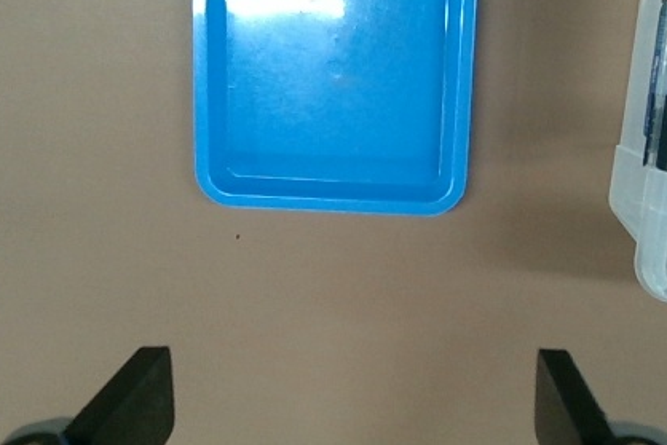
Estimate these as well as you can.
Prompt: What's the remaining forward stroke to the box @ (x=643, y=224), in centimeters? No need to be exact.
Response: 30 cm.

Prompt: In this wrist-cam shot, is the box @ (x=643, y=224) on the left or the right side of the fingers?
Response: Right.

